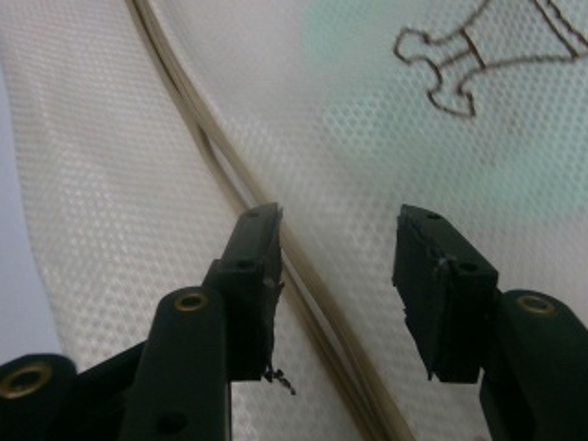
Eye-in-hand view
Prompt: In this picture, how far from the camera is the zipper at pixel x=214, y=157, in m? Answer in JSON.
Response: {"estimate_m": 0.167}

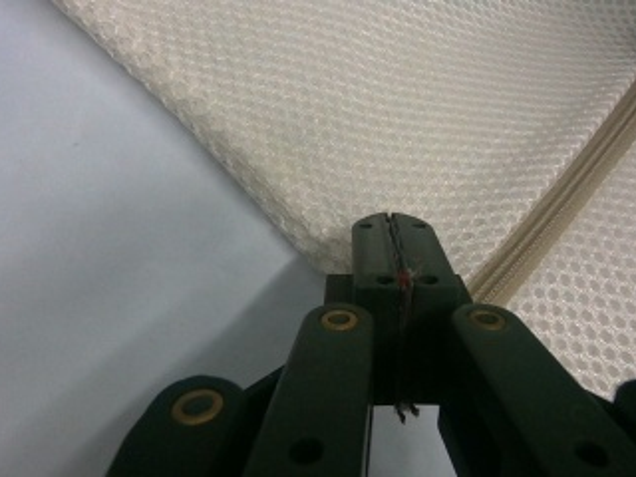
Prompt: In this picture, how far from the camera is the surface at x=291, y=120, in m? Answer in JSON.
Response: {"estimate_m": 0.122}

